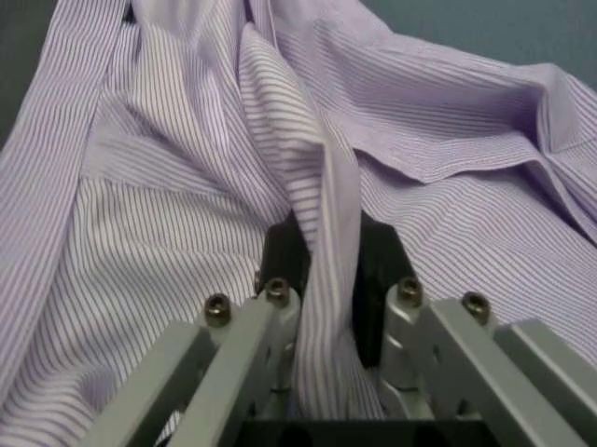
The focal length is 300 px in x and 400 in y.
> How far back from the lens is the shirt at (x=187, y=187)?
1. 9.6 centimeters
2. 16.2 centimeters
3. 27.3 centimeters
2
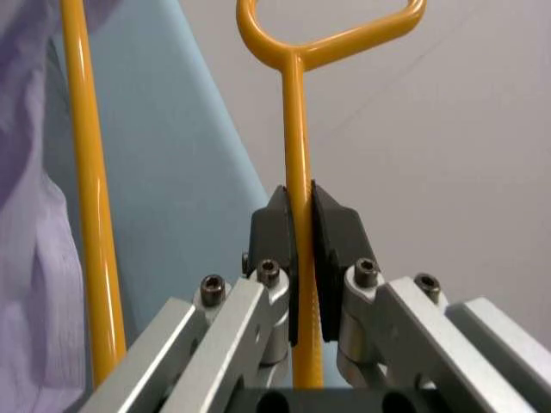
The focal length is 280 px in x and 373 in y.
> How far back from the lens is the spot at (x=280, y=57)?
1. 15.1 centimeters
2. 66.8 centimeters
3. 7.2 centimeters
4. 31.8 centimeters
1
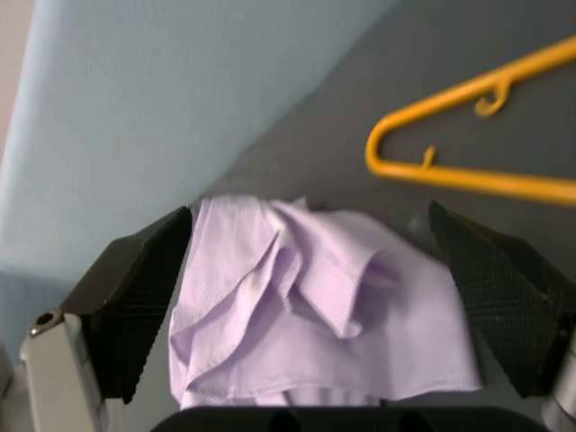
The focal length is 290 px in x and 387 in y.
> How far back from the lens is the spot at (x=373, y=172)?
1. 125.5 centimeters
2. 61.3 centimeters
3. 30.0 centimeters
3
